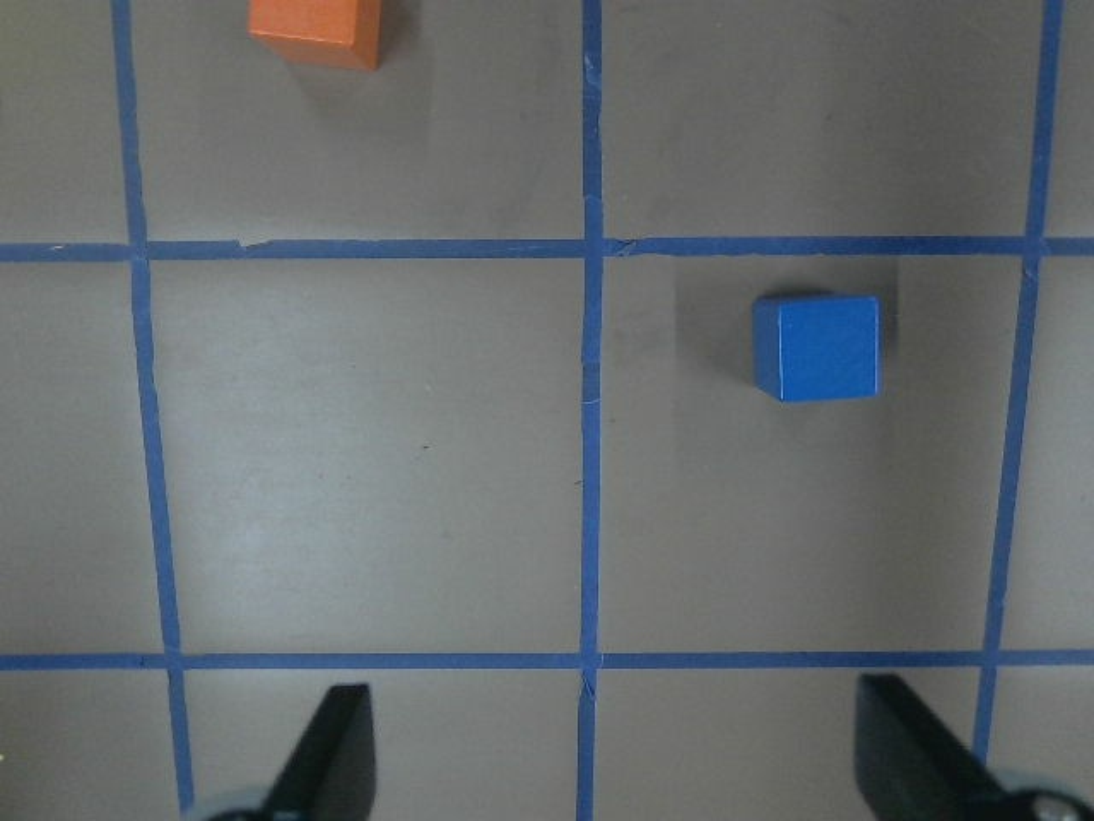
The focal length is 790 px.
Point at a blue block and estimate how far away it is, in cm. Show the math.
Location: (814, 342)
Opposite edges: (754, 350), (878, 345)
Apparent size = √((878 - 754)² + (350 - 345)²) = 124 px
Physical size ≈ 6.3 cm
Distance from the camera = focal length × physical size / apparent size = 790 × 6.3 / 124 = 40.1 cm
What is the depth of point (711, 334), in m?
0.435
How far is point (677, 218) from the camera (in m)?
0.425
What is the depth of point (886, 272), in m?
0.430
